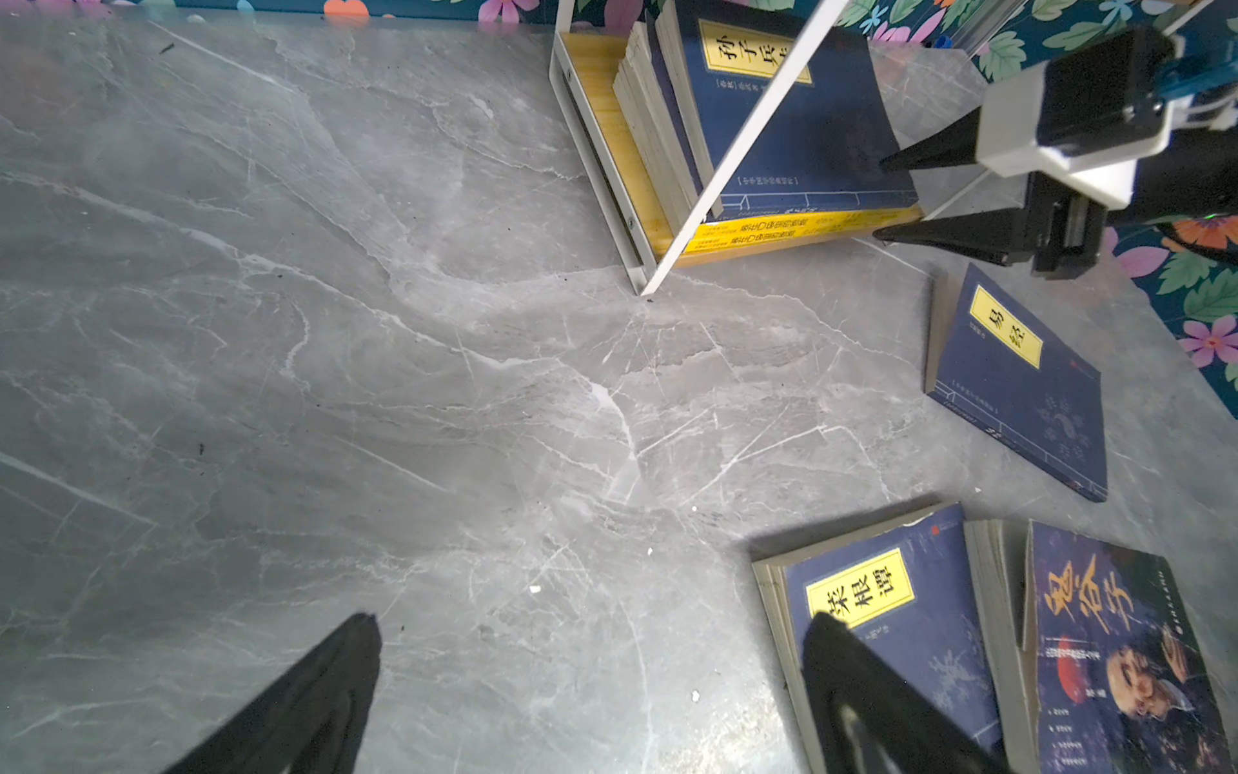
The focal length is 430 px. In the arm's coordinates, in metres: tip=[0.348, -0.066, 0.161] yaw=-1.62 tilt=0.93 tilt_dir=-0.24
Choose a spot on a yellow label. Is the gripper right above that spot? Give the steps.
Yellow label: at (861, 592)
Spot straight below the gripper: (518, 623)
Error right in the image ≈ 0.212 m
Error up in the image ≈ 0.012 m
Image right, in the arm's axes = (cos(yaw), sin(yaw)) = (cos(-1.62), sin(-1.62)) = (-0.049, -0.999)
Image up, in the arm's axes = (-sin(yaw), cos(yaw)) = (0.999, -0.049)
Move = error right * image right + error up * image up = 0.212 * (-0.049, -0.999) + 0.012 * (0.999, -0.049) = (0.002, -0.212) m
Goal = tip + move = (0.348, -0.066) + (0.002, -0.212) = (0.350, -0.278) m
Length of the move = sqrt(0.002^2 + (-0.212)^2) = 0.212 m
Lined up (within 0.02 m)? 0.212 >= 0.02, so no
